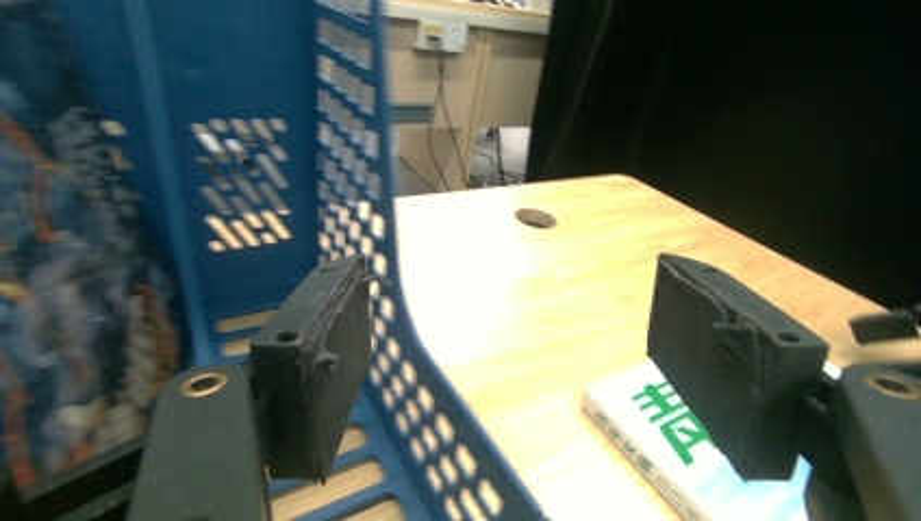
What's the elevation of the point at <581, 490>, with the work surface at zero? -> ~0.0 cm.
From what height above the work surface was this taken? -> ~23.1 cm.
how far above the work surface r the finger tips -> ~16.8 cm.
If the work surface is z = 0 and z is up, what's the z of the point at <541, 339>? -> ~0.0 cm.
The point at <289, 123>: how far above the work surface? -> ~13.6 cm.
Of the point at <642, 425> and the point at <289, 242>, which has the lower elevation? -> The point at <642, 425>.
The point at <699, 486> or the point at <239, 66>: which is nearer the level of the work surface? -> The point at <699, 486>.
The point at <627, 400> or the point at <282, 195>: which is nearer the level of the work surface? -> The point at <627, 400>.
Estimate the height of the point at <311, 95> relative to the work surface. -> ~15.4 cm.
